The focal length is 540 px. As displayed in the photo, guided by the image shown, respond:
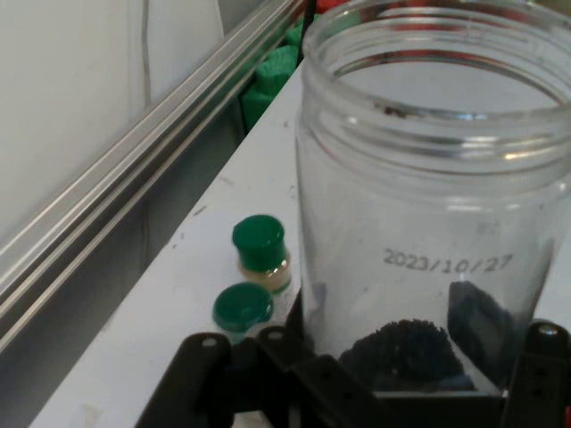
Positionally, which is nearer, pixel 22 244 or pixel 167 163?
pixel 22 244

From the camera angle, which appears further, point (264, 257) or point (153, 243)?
point (153, 243)

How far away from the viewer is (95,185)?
2.092 ft

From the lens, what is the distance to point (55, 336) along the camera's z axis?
66.6 cm

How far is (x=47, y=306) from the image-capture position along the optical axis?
56.7 cm

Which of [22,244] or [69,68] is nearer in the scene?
[22,244]

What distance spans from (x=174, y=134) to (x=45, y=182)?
7.09 inches

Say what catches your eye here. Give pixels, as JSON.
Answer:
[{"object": "little dark granular stuff", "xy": [401, 350]}]

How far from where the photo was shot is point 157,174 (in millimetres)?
722

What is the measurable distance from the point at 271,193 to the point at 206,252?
0.10 meters

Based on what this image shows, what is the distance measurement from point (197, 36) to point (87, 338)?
1.673 feet

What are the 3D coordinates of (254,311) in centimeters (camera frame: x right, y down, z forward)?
(-1.8, 5.7, 31.1)

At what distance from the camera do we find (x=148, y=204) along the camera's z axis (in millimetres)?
803

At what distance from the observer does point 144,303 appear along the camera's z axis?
1.532ft

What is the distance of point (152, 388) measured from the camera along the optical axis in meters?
0.40

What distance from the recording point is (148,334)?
44.0cm

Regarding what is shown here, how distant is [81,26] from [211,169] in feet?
1.23

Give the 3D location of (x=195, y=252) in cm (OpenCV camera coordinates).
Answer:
(-8.5, 3.7, 51.0)
